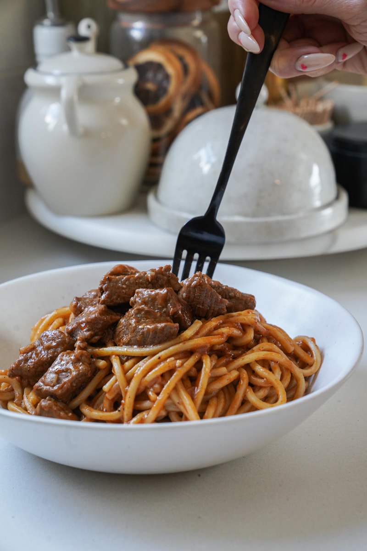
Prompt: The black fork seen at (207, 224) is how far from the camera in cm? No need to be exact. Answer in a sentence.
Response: It's 59 cm away.

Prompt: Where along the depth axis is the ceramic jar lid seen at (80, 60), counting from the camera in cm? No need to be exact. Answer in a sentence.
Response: The ceramic jar lid seen at (80, 60) sits about 76 cm away.

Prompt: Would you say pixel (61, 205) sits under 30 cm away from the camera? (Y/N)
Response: N

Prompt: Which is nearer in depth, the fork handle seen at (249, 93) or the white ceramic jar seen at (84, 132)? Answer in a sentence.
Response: Pretty sure it's the fork handle.

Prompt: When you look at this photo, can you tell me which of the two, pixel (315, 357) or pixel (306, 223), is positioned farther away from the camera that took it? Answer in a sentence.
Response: My answer is pixel (306, 223).

